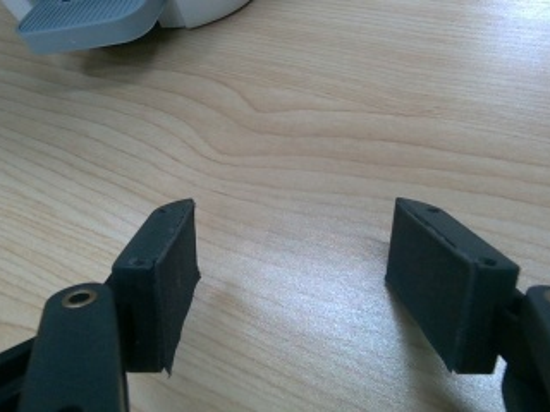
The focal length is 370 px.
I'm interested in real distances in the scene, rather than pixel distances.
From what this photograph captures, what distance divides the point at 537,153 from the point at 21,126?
21.8cm

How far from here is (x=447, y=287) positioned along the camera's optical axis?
2.79 inches

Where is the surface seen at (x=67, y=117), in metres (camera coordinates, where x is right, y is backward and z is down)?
(-0.100, -0.175, -0.043)

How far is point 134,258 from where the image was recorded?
6.9 cm

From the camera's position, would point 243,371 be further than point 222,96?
No

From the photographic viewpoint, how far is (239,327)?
0.11m

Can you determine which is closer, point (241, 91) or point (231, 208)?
point (231, 208)

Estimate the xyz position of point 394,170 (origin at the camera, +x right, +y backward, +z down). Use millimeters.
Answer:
(41, -129, -12)

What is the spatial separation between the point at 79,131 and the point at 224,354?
4.91 inches

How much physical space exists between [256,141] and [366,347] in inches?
3.32

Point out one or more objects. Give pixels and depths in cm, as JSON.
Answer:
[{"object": "grey pedal", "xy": [85, 21], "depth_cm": 15.9}]

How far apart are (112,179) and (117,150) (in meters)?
0.02

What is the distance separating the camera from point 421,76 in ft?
0.50

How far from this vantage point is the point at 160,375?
10.5cm

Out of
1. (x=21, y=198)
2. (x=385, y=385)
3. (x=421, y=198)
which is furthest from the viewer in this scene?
(x=21, y=198)

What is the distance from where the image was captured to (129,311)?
6.8 cm

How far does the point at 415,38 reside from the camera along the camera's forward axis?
0.16 metres

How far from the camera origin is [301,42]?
0.18 metres
